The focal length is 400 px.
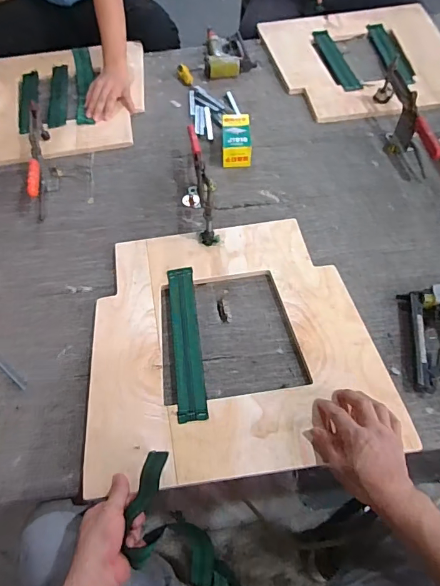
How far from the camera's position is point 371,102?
1052 millimetres

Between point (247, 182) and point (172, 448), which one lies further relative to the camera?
point (247, 182)

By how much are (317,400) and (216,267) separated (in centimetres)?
30.7

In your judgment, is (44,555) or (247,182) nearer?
(44,555)

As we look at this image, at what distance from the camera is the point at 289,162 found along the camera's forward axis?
95.0 centimetres

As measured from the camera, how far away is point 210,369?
687mm

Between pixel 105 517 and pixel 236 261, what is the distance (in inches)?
19.32

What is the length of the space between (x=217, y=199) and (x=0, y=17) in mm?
966

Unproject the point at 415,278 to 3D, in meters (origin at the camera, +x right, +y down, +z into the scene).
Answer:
(0.360, -0.023, 0.777)

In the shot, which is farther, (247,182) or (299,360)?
(247,182)

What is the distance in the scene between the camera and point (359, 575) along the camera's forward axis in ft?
1.75

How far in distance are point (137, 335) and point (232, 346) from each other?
6.52 inches

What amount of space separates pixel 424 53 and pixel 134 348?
3.718 ft

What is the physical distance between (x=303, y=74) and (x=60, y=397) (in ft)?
3.36

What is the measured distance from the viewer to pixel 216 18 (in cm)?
236.3

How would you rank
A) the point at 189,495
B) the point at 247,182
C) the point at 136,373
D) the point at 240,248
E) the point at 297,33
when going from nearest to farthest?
the point at 136,373 < the point at 240,248 < the point at 247,182 < the point at 189,495 < the point at 297,33

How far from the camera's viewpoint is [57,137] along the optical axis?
3.267ft

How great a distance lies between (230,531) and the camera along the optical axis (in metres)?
0.96

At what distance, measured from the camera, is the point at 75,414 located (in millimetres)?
631

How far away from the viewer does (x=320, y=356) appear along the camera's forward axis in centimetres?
66.8

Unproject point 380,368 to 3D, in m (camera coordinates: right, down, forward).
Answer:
(0.254, 0.122, 0.653)

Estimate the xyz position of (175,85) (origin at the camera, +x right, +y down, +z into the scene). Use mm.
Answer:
(-124, -561, 1133)

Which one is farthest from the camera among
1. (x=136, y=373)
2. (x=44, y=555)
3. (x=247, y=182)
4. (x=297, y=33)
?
(x=297, y=33)
